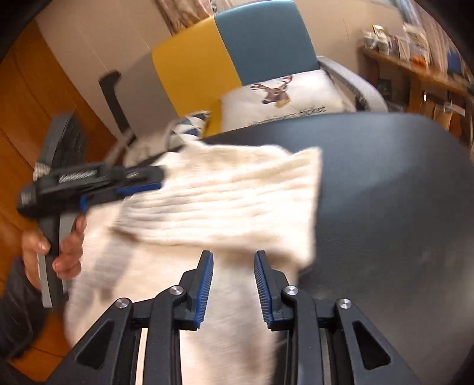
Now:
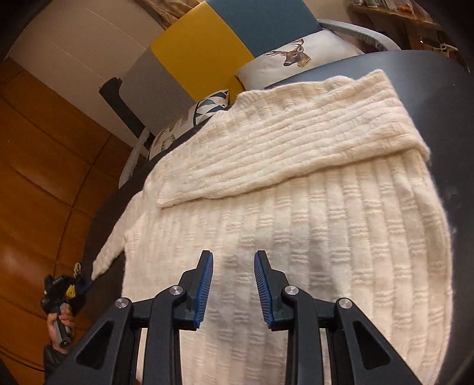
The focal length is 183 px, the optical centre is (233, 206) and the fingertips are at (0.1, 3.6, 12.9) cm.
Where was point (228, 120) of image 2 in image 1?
[170, 167]
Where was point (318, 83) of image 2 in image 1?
[250, 150]
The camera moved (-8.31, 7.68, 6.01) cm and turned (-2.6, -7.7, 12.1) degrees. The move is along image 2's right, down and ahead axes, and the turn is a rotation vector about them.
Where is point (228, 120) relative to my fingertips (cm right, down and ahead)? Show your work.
In image 1: (170, 167)
Lens distortion: too large to triangulate
Estimated depth: about 28.8 cm
Right of the camera: about -0.8 cm
Down from the camera: about -14.6 cm
From the fingertips = (right, down, depth) - fingertips = (-0.8, -14.6, 28.8) - (0.1, 3.6, 12.9) = (-0.9, -18.2, 15.9) cm
Is that point where the fingertips would close? no
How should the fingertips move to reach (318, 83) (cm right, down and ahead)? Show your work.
In image 1: (250, 150)
Lens distortion: too large to triangulate
Estimated depth: about 20.7 cm
Right of the camera: about 13.0 cm
Down from the camera: about -18.6 cm
From the fingertips = (right, down, depth) - fingertips = (13.0, -18.6, 20.7) - (0.1, 3.6, 12.9) = (12.9, -22.2, 7.8) cm
Is that point where the fingertips would close? no
